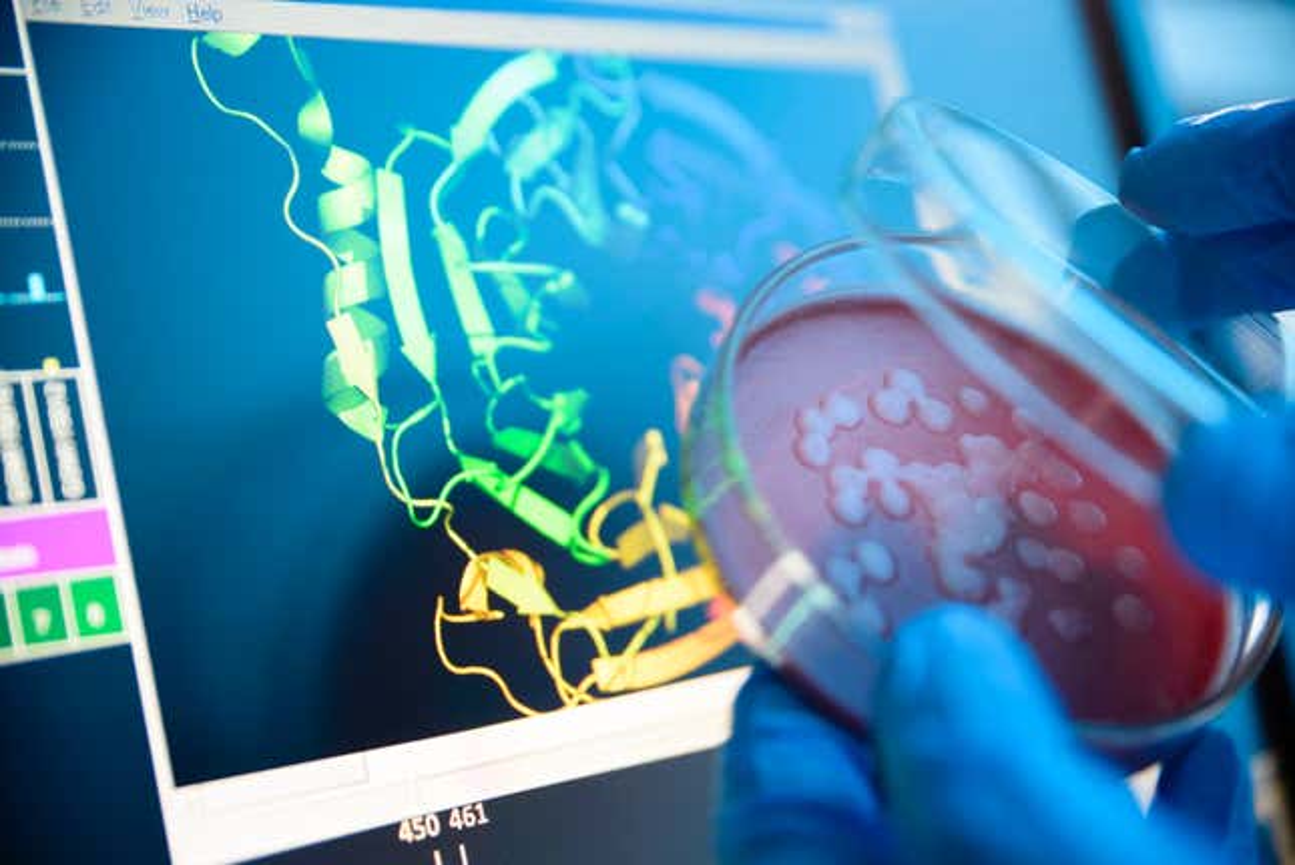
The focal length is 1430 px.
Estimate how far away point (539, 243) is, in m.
0.238
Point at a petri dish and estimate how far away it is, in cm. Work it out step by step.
Pixel: (974, 438)
Edges: (848, 185), (1161, 745)
Size in pixels = √((1161 - 848)² + (745 - 185)²) = 642 px
Physical size ≈ 9.2 cm
Distance = focal length · physical size / size in pixels = 1430 · 9.2 / 642 = 20.5 cm
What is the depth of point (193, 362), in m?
0.210
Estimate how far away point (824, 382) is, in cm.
21.2
